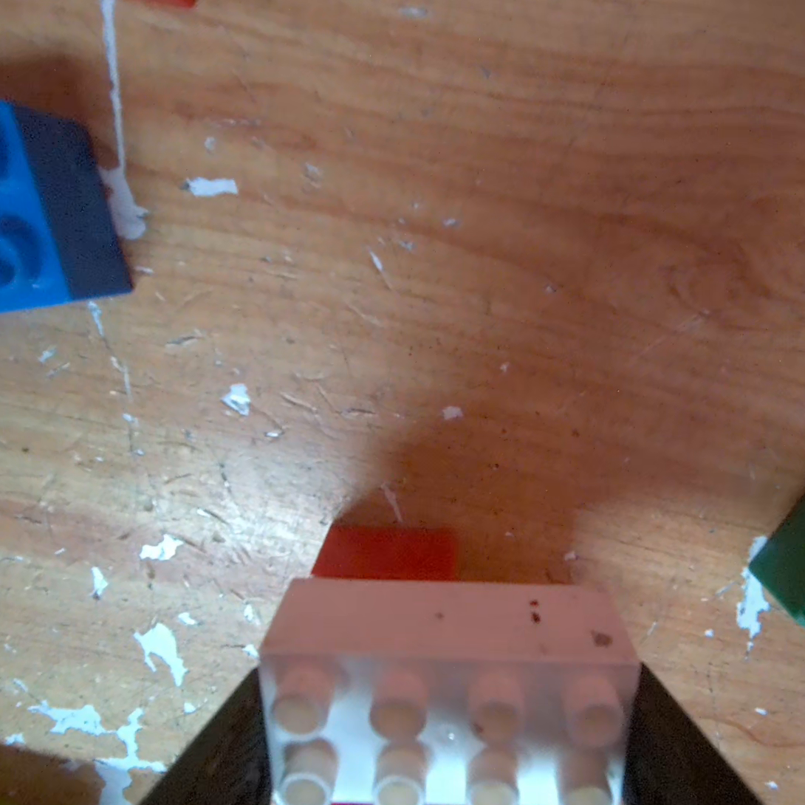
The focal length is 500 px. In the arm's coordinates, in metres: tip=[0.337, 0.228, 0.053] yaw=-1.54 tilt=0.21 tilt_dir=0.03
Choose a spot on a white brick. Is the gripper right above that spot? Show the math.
White brick: pixel (440, 628)
Spot straight below the gripper: (454, 693)
Gap right in the image: about -0.002 m
Gap up in the image: about 0.020 m
Image right, in the arm's axes = (cos(yaw), sin(yaw)) = (cos(-1.54), sin(-1.54)) = (0.031, -1.000)
Image up, in the arm's axes = (-sin(yaw), cos(yaw)) = (1.000, 0.031)
Move = gap right * image right + gap up * image up = -0.002 * (0.031, -1.000) + 0.020 * (1.000, 0.031) = (0.020, 0.003) m
Goal = tip + move = (0.337, 0.228) + (0.020, 0.003) = (0.357, 0.231) m
Length of the move = sqrt(0.020^2 + 0.003^2) = 0.02022 m
Lined up (within 0.02 m)? 0.02022 >= 0.02, so no
